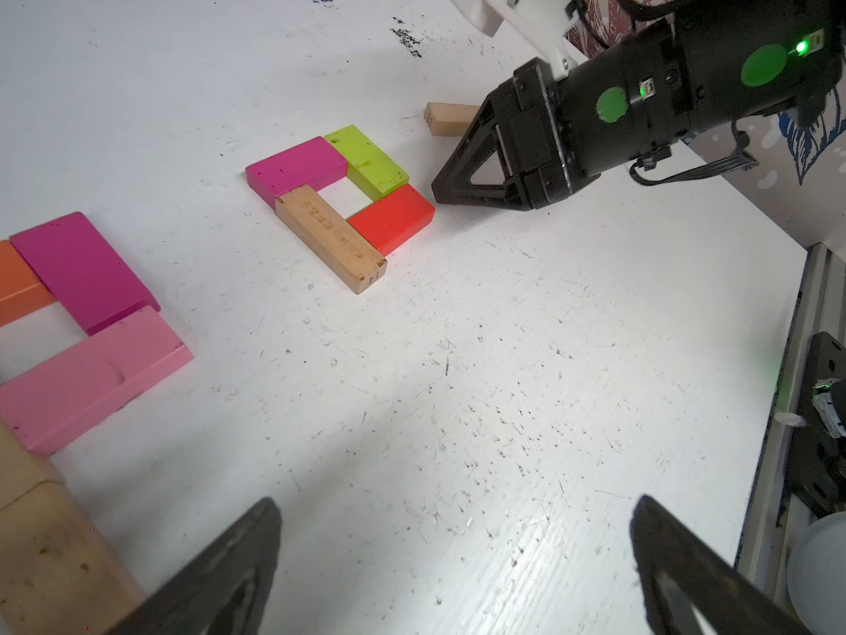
- the light pink flat block side relative to gripper (left/right): left
- estimated depth of the light pink flat block: 0.150 metres
